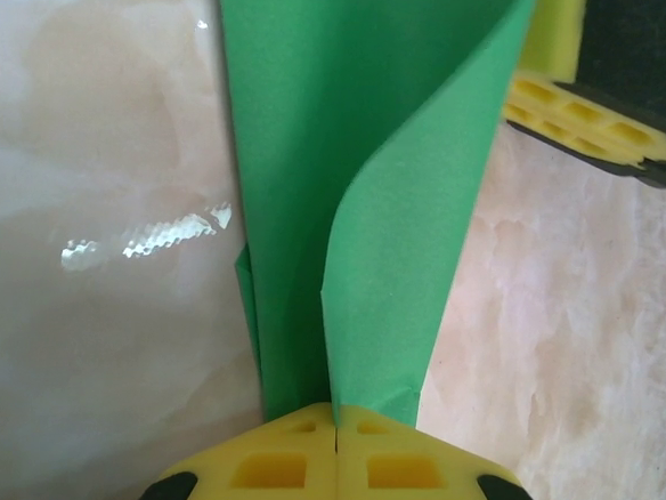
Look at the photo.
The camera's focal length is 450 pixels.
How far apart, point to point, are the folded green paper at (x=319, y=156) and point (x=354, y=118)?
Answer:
1.1 cm
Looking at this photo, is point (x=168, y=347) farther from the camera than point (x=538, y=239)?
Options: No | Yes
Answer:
No
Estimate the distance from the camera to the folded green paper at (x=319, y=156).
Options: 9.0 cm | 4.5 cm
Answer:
9.0 cm
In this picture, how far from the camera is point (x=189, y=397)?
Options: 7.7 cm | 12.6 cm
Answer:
7.7 cm
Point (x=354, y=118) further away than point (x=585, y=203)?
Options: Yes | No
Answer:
No
